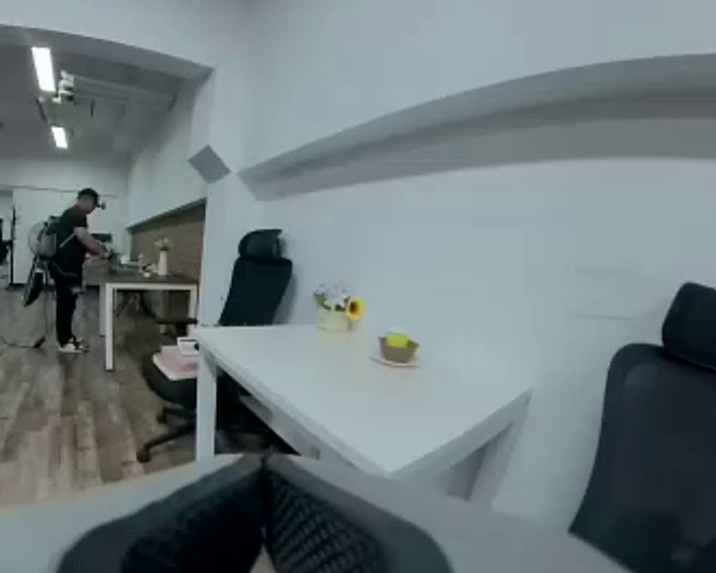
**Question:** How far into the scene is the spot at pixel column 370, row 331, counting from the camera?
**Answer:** Roughly 121 centimetres from the viewpoint.

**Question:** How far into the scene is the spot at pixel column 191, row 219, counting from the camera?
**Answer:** Roughly 282 centimetres from the viewpoint.

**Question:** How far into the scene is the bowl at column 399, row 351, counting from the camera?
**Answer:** Roughly 86 centimetres from the viewpoint.

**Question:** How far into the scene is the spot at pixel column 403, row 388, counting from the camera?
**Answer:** Roughly 71 centimetres from the viewpoint.

